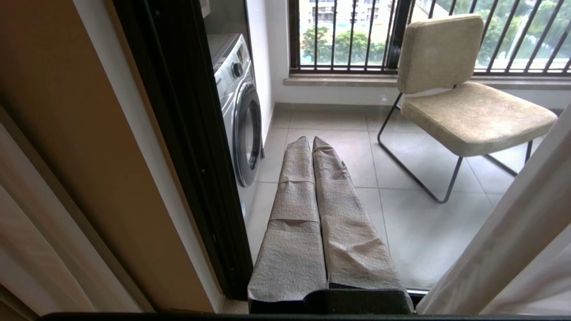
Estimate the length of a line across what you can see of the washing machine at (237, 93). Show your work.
Physical size: about 79.6 cm
Edge pixels: (226, 34), (256, 188)
Apparent size = sqrt((256 - 226)^2 + (188 - 34)^2) = 157 px
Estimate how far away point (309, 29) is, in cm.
197.4
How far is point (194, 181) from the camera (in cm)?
78.3
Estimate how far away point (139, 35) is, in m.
0.517
